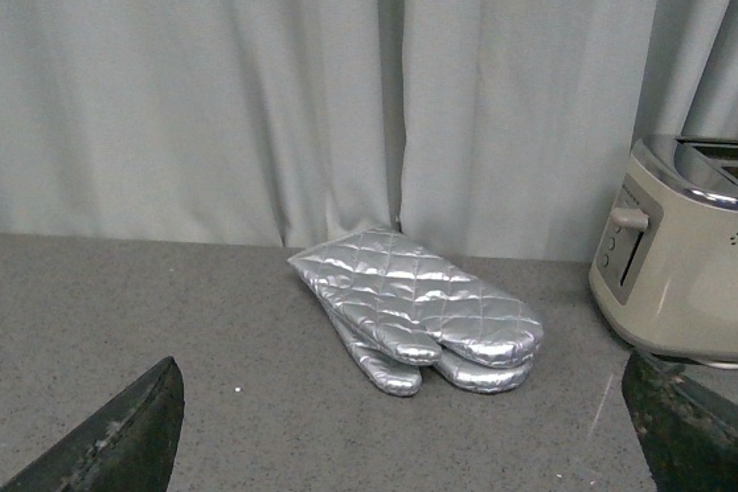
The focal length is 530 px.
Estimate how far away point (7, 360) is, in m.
0.508
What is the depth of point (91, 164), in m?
0.662
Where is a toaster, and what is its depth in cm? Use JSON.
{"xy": [681, 265], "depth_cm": 47.4}
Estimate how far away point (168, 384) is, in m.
0.090
